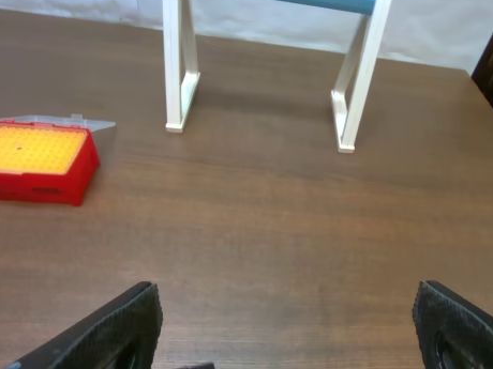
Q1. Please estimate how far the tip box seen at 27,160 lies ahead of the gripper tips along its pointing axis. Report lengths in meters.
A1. 0.293 meters along the approach axis.

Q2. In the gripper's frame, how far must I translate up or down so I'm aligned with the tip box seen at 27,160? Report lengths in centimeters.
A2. Go 10.3 centimeters down.

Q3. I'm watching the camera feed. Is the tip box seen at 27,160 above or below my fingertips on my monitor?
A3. The tip box seen at 27,160 appears above the fingertips in the photo.

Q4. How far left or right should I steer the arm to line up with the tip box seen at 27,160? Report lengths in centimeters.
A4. 31.4 centimeters to the left, approximately.

